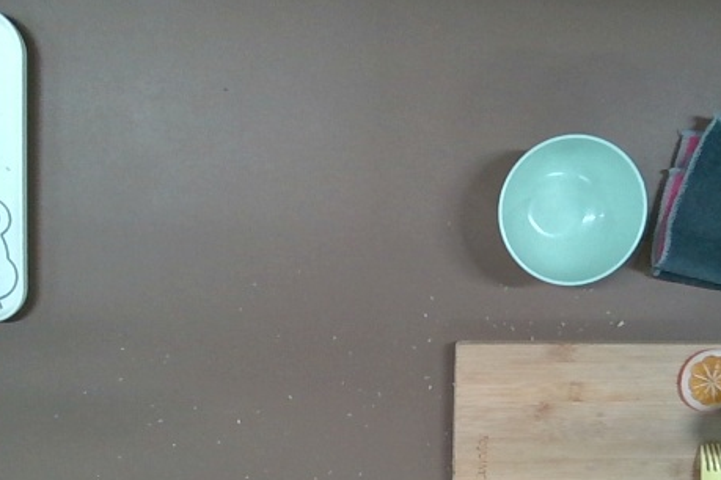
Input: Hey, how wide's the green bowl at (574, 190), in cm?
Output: 11.7 cm.
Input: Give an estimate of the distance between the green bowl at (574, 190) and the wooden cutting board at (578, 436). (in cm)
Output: 22.3 cm.
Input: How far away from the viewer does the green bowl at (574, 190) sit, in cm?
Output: 51.4 cm.
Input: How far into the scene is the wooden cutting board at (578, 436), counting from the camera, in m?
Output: 0.559 m.
